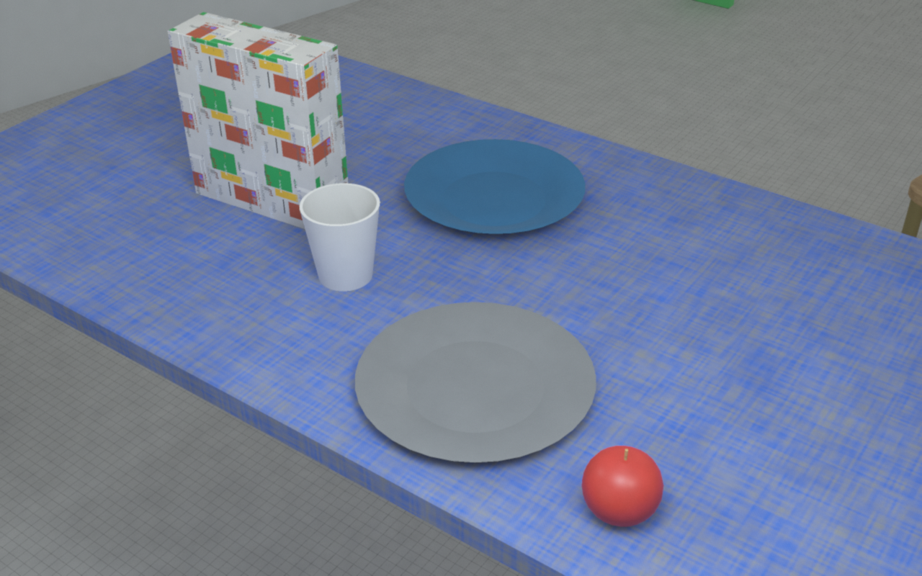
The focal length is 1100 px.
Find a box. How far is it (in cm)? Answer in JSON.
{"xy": [258, 114], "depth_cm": 115.7}
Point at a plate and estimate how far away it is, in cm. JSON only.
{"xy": [494, 186], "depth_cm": 128.2}
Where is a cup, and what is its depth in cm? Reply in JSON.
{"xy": [342, 243], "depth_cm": 108.0}
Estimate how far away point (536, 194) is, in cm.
126.6
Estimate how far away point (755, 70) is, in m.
3.43
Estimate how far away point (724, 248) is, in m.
1.18
